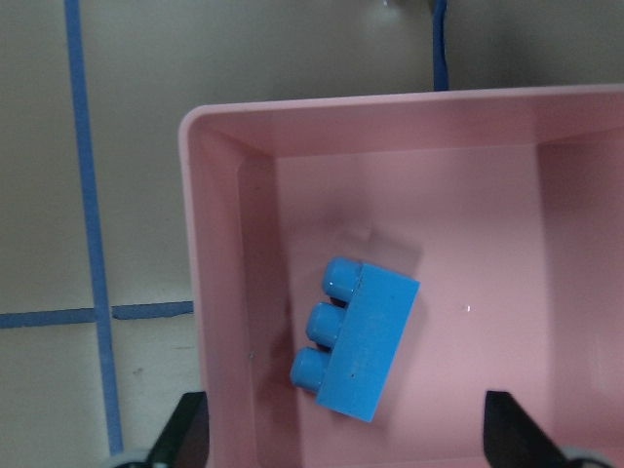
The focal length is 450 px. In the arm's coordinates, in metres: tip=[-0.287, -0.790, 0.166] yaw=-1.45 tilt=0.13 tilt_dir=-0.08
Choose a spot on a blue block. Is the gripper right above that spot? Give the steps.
Blue block: pixel (358, 333)
Where the gripper would land: (331, 329)
Gap right in the image ≈ 0.017 m
Gap up in the image ≈ -0.002 m
Image right, in the arm's axes = (cos(yaw), sin(yaw)) = (cos(-1.45), sin(-1.45)) = (0.121, -0.993)
Image up, in the arm's axes = (-sin(yaw), cos(yaw)) = (0.993, 0.121)
Move = gap right · image right + gap up · image up = 0.017 · (0.121, -0.993) + (-0.002) · (0.993, 0.121) = (0.000, -0.017) m
Goal = tip + move = (-0.287, -0.790) + (0.000, -0.017) = (-0.287, -0.807) m
Length of the move = √(0.000² + (-0.017)²) = 0.017 m
Lined up (within 0.02 m)? 0.017 < 0.02, so yes
